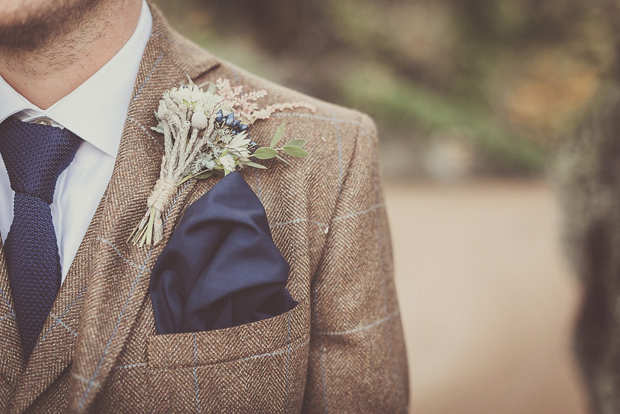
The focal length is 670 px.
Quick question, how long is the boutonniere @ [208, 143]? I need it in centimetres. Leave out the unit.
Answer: 13.3
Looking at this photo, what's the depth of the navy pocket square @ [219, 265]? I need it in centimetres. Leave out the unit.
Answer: 40.1
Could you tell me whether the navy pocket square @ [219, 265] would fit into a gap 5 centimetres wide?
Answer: no
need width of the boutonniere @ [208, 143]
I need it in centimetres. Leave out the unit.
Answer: 6.8
